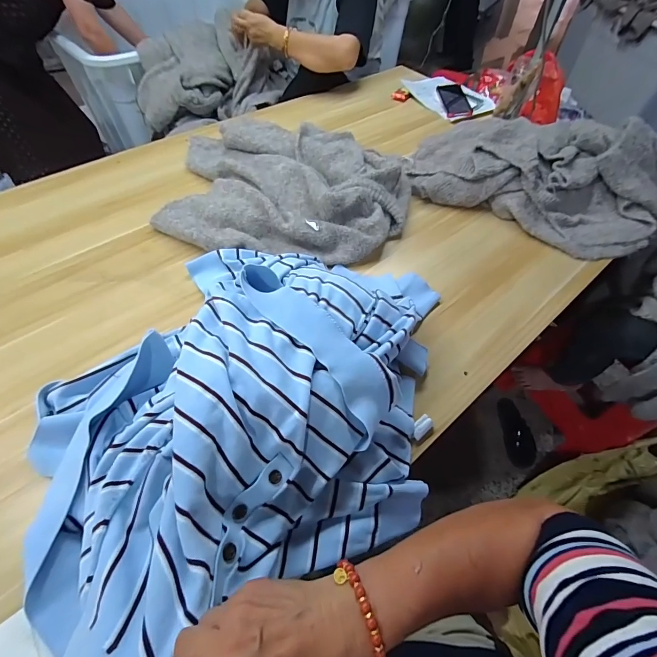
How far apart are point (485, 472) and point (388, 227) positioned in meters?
0.895

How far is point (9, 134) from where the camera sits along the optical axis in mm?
1179

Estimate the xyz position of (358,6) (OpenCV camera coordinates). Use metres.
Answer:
(0.091, -0.963, 1.054)

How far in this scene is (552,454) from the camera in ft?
3.790

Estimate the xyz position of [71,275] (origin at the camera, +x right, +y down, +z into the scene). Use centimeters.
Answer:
(-48.0, -9.9, 65.6)

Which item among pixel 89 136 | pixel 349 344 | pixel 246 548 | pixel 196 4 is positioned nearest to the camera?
pixel 246 548

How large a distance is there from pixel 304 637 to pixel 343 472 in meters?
0.195

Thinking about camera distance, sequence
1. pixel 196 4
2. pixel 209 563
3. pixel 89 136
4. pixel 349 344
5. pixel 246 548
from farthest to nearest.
1. pixel 196 4
2. pixel 89 136
3. pixel 349 344
4. pixel 246 548
5. pixel 209 563

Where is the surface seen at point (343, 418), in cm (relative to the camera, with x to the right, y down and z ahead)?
(1.8, 10.5, 40.7)

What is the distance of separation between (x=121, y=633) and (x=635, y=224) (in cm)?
104.0

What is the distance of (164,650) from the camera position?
257 mm

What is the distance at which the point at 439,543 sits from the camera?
0.282 metres

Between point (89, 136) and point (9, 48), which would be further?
point (89, 136)

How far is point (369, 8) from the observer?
1067mm

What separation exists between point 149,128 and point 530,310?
1316mm

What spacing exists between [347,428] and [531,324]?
0.415 m

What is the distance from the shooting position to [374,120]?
3.554 feet

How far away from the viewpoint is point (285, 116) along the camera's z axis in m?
1.090

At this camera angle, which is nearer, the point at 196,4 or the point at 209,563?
the point at 209,563

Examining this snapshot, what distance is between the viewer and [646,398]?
0.839m

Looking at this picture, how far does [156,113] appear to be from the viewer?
1.164 metres

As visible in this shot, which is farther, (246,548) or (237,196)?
(237,196)

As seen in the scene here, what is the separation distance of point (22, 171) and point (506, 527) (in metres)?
1.735
